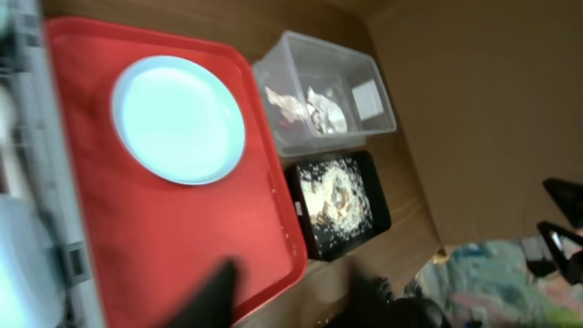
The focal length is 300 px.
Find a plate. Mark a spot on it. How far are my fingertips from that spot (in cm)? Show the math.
Where the fingertips would meet: pixel (289, 269), depth ≈ 9.5 cm
Plate: pixel (178, 124), depth ≈ 39.9 cm
Ahead = object depth - fingertip depth = 39.9 - 9.5 = 30.4 cm
Right of the fingertips ≈ -15.2 cm
Down from the fingertips ≈ -8.8 cm
Straight-line distance = sqrt(ahead^2 + right^2 + down^2) = sqrt(30.4^2 + (-15.2)^2 + (-8.8)^2) = 35.1 cm
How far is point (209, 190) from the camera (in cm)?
41.3
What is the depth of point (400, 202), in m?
0.802
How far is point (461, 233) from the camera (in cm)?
88.9
